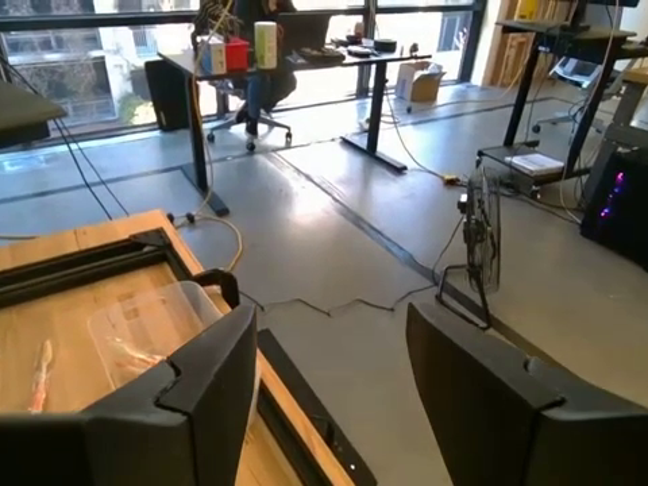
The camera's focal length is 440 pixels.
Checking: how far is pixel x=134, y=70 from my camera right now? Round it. Maybe 3.5m.
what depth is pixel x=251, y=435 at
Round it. 0.5m, roughly.
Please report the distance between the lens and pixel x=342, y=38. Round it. 2.9m or so.
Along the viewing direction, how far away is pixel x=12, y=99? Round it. About 1.0m from the camera.
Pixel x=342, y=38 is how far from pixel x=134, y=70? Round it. Close to 1.8m.
